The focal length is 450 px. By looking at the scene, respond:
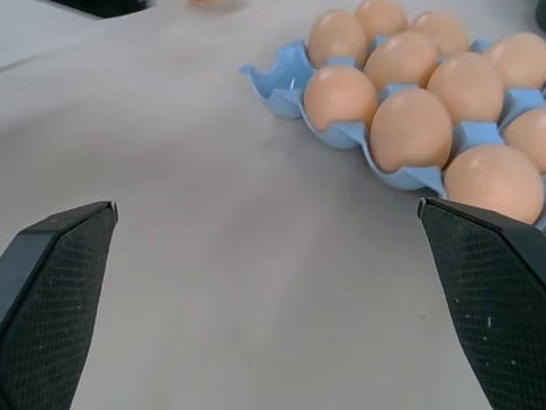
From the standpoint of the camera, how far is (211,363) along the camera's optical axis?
17.8 cm

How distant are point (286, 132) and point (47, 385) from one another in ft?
0.728

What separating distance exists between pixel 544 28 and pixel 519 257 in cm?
37.5

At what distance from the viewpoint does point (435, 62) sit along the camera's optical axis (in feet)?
0.813

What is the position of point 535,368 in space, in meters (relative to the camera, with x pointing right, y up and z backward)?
(0.038, -0.024, -0.068)

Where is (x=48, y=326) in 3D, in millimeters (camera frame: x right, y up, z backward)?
(-34, -19, -67)

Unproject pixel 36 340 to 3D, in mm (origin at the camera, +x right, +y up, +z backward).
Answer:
(-34, -20, -63)

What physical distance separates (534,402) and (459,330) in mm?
22

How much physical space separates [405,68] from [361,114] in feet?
0.133

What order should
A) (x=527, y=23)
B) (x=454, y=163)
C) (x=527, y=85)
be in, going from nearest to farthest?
(x=454, y=163)
(x=527, y=85)
(x=527, y=23)

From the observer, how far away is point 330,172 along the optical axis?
25.1cm

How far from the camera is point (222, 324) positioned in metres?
0.188

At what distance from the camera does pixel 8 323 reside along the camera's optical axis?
2.26 inches

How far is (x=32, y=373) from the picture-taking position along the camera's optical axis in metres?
0.062

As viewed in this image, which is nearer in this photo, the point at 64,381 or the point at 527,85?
the point at 64,381

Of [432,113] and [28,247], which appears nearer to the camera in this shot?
[28,247]

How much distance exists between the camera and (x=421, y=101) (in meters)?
0.211

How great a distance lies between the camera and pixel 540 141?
207mm

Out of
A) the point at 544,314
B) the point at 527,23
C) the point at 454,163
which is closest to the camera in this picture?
the point at 544,314

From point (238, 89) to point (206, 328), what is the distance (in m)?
0.174

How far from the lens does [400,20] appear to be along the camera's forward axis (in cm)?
29.4

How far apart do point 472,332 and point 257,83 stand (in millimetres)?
215

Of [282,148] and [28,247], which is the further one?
[282,148]
